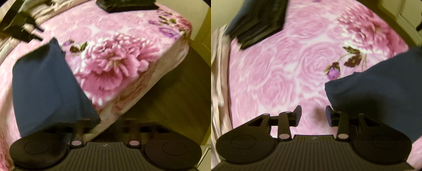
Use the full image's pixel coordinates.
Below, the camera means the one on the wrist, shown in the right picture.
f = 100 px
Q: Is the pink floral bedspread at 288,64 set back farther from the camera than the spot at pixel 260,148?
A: yes
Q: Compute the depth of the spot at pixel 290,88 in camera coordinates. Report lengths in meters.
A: 0.26 m
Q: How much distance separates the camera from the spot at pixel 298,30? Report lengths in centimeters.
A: 30 cm
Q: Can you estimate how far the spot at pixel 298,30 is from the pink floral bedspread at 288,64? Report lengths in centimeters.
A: 13 cm
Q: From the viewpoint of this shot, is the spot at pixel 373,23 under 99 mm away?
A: no
